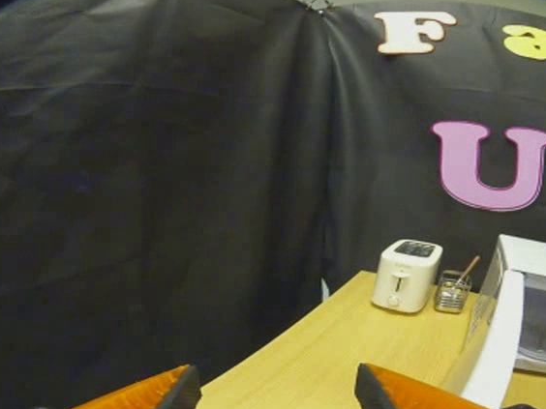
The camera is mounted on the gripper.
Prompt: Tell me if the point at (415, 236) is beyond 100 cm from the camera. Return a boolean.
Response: false

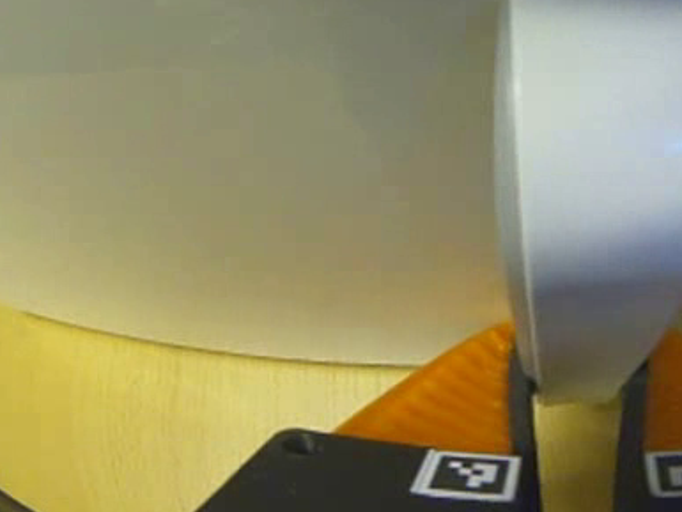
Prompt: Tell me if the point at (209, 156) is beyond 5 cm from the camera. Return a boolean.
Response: true

